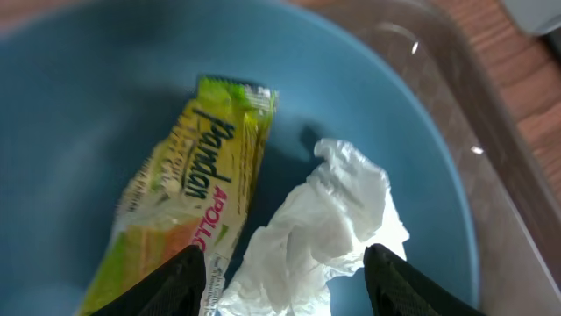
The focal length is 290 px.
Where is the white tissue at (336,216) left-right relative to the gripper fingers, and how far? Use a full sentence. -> The left/right gap between the gripper fingers and the white tissue at (336,216) measures 21mm to the right.
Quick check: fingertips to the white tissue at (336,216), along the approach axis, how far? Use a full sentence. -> The fingertips would draw level with the white tissue at (336,216) after a forward move of 18mm.
